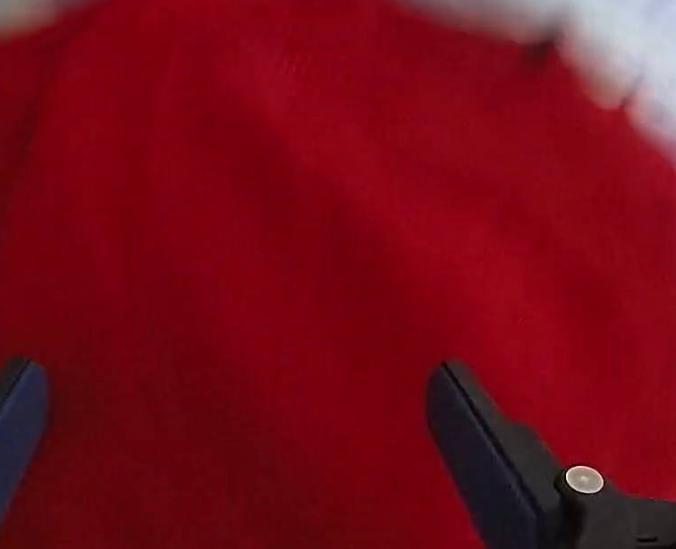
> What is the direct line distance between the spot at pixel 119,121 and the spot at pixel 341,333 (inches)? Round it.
4
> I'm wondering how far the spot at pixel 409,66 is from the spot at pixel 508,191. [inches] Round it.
3
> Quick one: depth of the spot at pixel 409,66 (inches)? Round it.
9
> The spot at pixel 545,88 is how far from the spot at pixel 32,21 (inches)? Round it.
10
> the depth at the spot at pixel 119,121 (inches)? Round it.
6
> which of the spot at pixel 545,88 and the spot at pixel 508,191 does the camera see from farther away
spot at pixel 545,88
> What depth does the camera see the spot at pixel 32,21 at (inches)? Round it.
7
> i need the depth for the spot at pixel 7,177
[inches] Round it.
6
